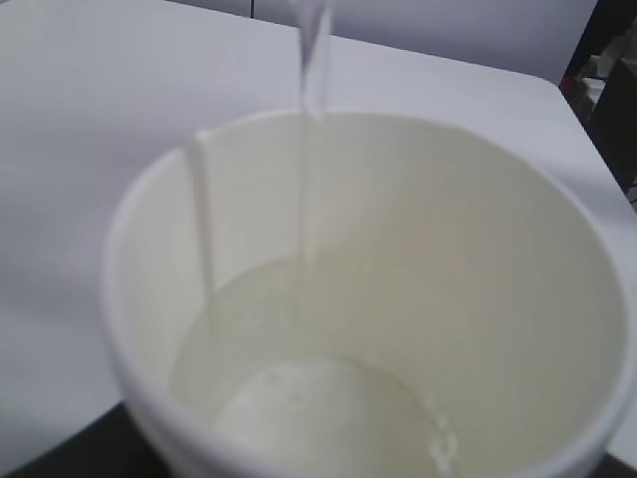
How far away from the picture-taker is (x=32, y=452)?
182mm

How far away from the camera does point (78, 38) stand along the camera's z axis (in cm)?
48.1

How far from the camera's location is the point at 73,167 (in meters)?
0.318

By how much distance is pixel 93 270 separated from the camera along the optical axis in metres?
0.253

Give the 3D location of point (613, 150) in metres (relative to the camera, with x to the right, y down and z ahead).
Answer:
(0.697, -0.209, 1.202)

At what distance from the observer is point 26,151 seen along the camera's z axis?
0.324 m

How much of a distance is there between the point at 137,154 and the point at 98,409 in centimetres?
19.0

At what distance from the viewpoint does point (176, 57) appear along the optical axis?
48.0 centimetres

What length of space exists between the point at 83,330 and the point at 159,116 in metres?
0.208

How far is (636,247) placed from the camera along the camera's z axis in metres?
0.340

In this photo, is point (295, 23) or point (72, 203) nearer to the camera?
point (72, 203)

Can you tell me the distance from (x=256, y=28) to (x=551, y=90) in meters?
0.340

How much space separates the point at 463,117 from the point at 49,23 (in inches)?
16.06

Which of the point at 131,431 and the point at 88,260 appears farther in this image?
the point at 88,260

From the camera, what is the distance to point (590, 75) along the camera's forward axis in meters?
1.848

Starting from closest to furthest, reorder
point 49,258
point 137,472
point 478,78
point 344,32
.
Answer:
point 137,472
point 49,258
point 478,78
point 344,32

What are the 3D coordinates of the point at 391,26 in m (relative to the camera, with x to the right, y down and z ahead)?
(0.091, -0.264, 0.629)
